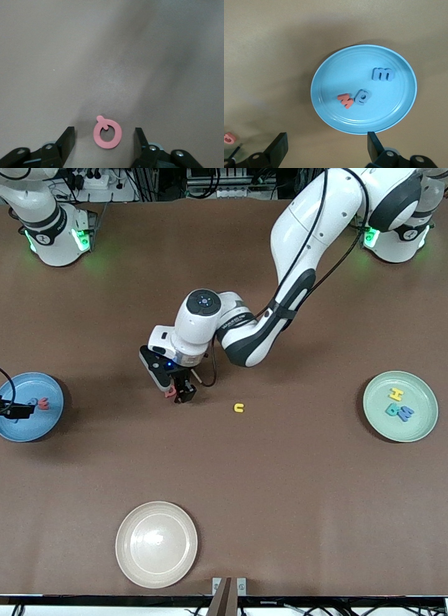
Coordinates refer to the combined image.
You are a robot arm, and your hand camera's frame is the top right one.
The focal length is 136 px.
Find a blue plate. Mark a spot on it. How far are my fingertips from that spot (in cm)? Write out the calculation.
Where the fingertips would meet: pixel (327, 134), depth ≈ 16.4 cm
Blue plate: pixel (328, 84), depth ≈ 27.2 cm
Forward = object depth - fingertip depth = 27.2 - 16.4 = 10.8 cm
Right of the fingertips ≈ -0.5 cm
Down from the fingertips ≈ -6.1 cm
Straight-line distance = sqrt(forward^2 + right^2 + down^2) = sqrt(10.8^2 + (-0.5)^2 + (-6.1)^2) = 12.4 cm
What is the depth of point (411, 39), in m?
0.23
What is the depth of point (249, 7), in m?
0.22
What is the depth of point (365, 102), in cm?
28.1
